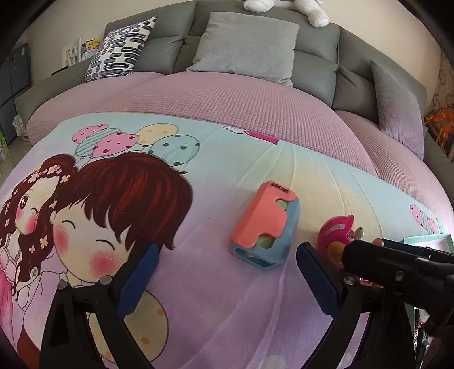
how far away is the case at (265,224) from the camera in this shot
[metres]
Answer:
0.116 metres
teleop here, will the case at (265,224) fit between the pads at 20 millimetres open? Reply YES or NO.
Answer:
NO
